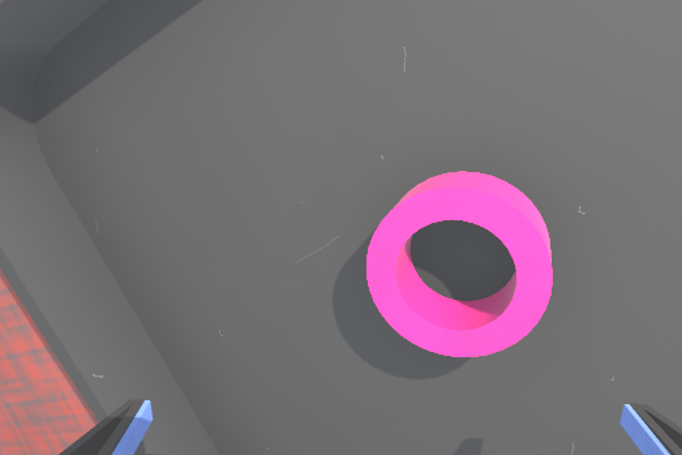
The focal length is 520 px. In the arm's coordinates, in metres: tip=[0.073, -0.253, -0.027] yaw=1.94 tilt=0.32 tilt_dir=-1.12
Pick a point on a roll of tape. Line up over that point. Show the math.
Roll of tape: pixel (442, 313)
Where the gripper would land: (420, 327)
Gap right in the image ≈ 0.006 m
Gap up in the image ≈ 0.002 m
Image right, in the arm's axes = (cos(yaw), sin(yaw)) = (cos(1.94), sin(1.94)) = (-0.361, 0.933)
Image up, in the arm's axes = (-sin(yaw), cos(yaw)) = (-0.933, -0.361)
Move = gap right × image right + gap up × image up = 0.006 × (-0.361, 0.933) + 0.002 × (-0.933, -0.361) = (-0.004, 0.005) m
Target = tip + move = (0.073, -0.253) + (-0.004, 0.005) = (0.069, -0.248) m
Distance to move = √((-0.004)² + 0.005²) = 0.006 m
Lined up before moving (within 0.02 m)? 0.006 < 0.02, so yes
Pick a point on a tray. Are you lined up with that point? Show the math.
Tray: pixel (264, 181)
Where the gripper would land: (420, 327)
Gap right in the image ≈ -0.057 m
Gap up in the image ≈ 0.034 m
Image right, in the arm's axes = (cos(yaw), sin(yaw)) = (cos(1.94), sin(1.94)) = (-0.361, 0.933)
Image up, in the arm's axes = (-sin(yaw), cos(yaw)) = (-0.933, -0.361)
Move = gap right × image right + gap up × image up = -0.057 × (-0.361, 0.933) + 0.034 × (-0.933, -0.361) = (-0.011, -0.065) m
Target = tip + move = (0.073, -0.253) + (-0.011, -0.065) = (0.062, -0.318) m
Distance to move = √((-0.011)² + (-0.065)²) = 0.066 m
Lined up (within 0.02 m)? 0.066 ≥ 0.02, so no
